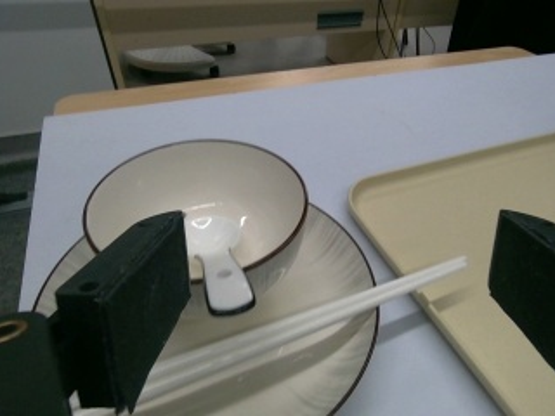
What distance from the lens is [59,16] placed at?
1137mm

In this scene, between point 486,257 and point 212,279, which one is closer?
point 212,279

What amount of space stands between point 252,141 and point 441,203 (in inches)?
7.35

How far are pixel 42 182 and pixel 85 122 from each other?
9.8 centimetres

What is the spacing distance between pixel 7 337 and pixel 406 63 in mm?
655

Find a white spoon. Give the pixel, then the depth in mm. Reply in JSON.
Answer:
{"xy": [221, 267], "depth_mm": 154}

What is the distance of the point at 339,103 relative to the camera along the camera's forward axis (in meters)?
0.446

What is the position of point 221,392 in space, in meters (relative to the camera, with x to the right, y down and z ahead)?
(-0.028, 0.093, 0.191)

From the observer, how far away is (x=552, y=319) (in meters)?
0.073

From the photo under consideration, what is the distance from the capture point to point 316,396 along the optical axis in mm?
183

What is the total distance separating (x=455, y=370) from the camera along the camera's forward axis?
0.206 metres

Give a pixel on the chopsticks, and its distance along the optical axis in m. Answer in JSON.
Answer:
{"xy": [314, 319], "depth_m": 0.193}

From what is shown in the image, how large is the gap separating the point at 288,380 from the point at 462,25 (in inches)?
69.17

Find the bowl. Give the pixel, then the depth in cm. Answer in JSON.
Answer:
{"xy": [195, 198], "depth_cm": 24.7}

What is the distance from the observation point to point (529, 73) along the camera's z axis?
0.545m

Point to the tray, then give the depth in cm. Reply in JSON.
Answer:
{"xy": [384, 215], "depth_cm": 29.7}

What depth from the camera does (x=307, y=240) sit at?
0.259 metres

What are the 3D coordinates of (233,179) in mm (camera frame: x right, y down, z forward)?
(-28, -19, 249)

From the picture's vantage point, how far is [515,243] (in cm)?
8.4

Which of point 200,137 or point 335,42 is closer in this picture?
point 200,137

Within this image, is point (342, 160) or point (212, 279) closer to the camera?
point (212, 279)
